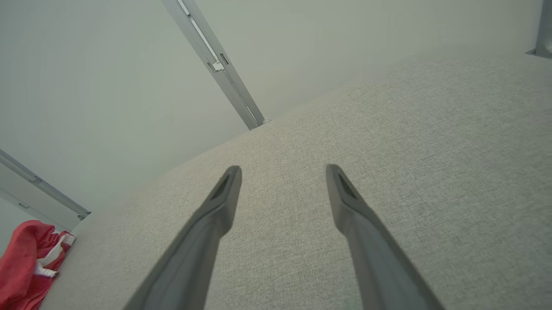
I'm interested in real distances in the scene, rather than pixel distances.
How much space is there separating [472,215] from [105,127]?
1.019m

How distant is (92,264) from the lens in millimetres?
354

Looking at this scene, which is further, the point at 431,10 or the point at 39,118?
the point at 39,118

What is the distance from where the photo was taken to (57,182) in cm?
94.0

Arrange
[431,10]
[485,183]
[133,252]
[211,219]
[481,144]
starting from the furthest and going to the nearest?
[431,10]
[133,252]
[481,144]
[485,183]
[211,219]

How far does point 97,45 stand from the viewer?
2.028 feet

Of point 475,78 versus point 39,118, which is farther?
point 39,118

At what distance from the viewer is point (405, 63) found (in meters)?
0.383

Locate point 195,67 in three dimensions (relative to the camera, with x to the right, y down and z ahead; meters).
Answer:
(-0.255, -0.277, 0.671)

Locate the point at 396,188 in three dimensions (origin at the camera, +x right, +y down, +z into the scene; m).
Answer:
(0.114, 0.033, 0.201)

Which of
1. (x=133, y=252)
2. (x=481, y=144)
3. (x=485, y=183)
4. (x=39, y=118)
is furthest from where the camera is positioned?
(x=39, y=118)

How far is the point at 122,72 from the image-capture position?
0.668 meters

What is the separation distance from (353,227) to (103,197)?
1.276 meters

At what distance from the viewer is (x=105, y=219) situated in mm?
477

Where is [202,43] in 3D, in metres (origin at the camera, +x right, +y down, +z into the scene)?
(-0.219, -0.332, 0.631)

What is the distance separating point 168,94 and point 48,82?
400mm

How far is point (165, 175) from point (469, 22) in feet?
3.179

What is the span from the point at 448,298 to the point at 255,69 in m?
0.694

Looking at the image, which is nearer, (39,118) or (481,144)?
(481,144)

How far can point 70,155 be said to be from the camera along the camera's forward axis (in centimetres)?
85.5

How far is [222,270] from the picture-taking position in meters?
0.221

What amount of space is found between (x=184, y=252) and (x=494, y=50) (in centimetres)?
46.3

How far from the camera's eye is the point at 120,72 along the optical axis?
0.666 m
